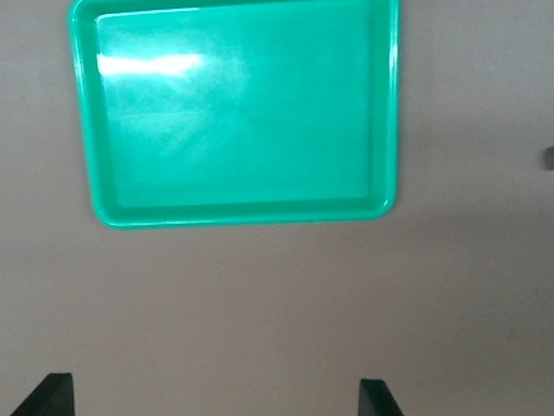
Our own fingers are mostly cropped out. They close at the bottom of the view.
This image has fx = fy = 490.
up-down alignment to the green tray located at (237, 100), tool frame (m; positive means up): 0.164
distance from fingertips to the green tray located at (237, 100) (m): 0.415
